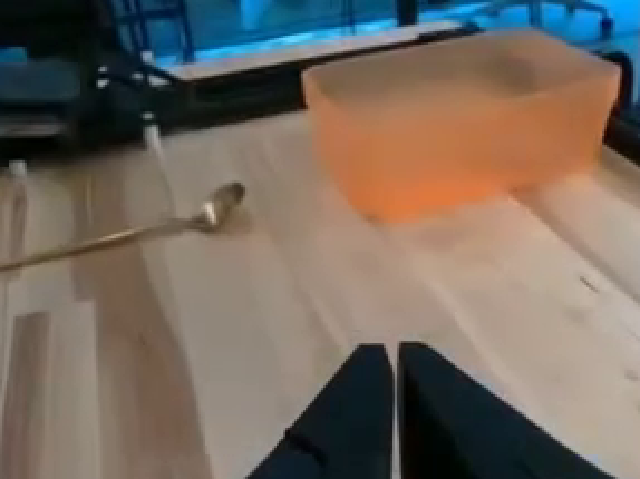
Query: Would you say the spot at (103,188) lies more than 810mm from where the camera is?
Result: No
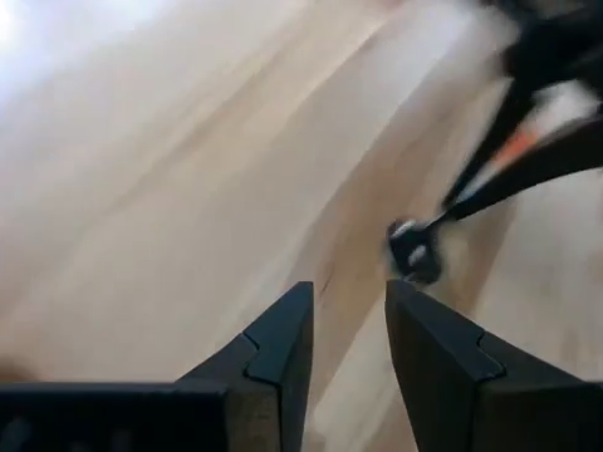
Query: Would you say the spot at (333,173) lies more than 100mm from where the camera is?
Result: Yes
